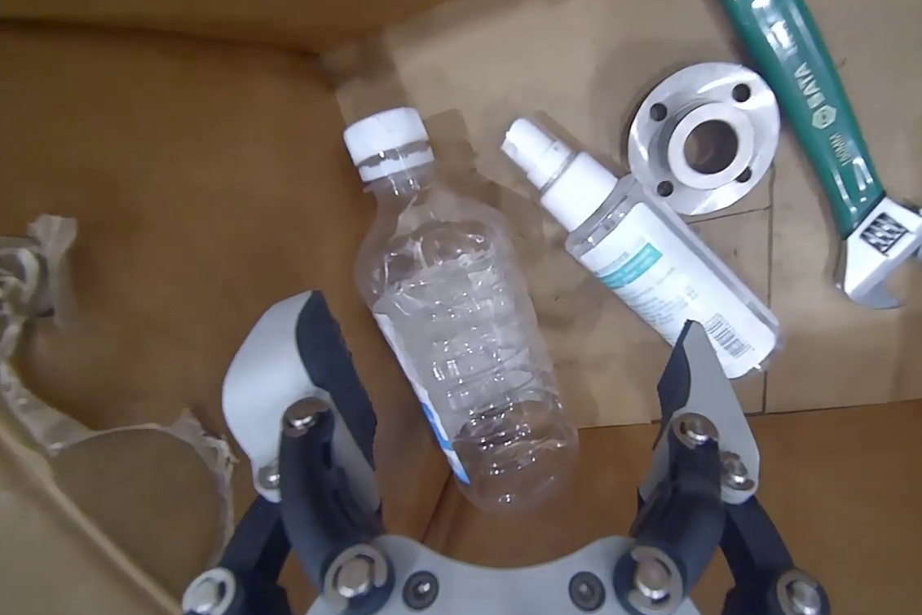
1. Sweeping the round metal flange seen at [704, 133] farther from the white cap seen at [371, 136]: fingers go on which side of the round metal flange, right or left, in the camera view?
Left.
2. In a horizontally flipped copy of this image, which side of the white cap seen at [371, 136] would the round metal flange be on, left or right?
Left.
